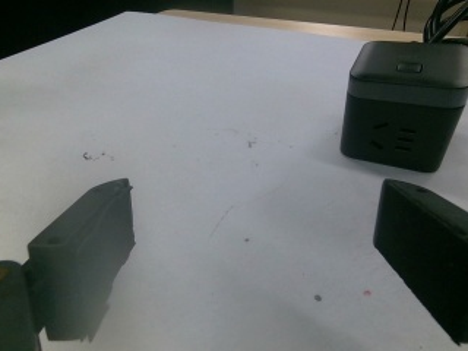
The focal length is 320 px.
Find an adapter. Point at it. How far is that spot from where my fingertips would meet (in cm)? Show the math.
Where the fingertips would meet: at (249, 193), depth ≈ 11.2 cm
Adapter: at (411, 82), depth ≈ 16.6 cm
Ahead = object depth - fingertip depth = 16.6 - 11.2 = 5.4 cm
Right of the fingertips ≈ 8.9 cm
Down from the fingertips ≈ -5.5 cm
Total distance = √(ahead² + right² + down²) = √(5.4² + 8.9² + (-5.5)²) = 11.8 cm
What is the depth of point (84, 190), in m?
0.220
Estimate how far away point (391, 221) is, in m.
0.086
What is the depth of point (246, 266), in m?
0.159
